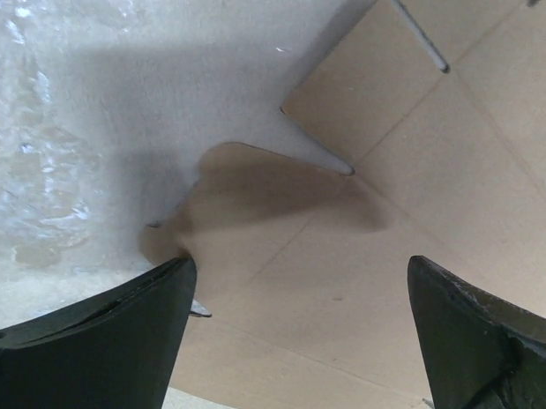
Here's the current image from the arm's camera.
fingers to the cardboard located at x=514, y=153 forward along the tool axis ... 40mm
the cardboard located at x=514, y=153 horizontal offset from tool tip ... 90mm right
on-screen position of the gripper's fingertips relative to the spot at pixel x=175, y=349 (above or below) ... above
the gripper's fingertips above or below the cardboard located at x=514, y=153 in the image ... below
